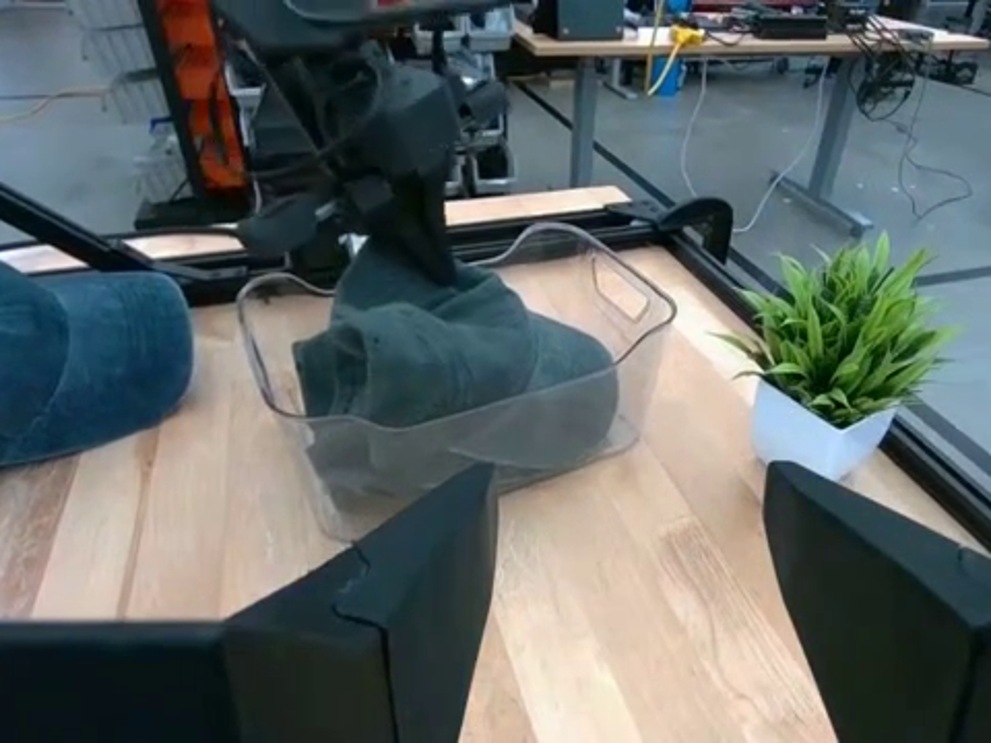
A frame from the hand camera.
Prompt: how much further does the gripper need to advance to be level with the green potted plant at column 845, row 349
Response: The green potted plant at column 845, row 349 is 270 mm ahead.

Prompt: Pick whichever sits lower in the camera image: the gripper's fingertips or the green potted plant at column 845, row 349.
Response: The gripper's fingertips are lower in the camera image.

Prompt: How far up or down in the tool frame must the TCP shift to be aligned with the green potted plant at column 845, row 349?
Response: Move 67 mm down.

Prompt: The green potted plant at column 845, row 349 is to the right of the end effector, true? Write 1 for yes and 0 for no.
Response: 1

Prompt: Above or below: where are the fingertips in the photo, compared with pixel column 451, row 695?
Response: In the photo, the fingertips are above pixel column 451, row 695.

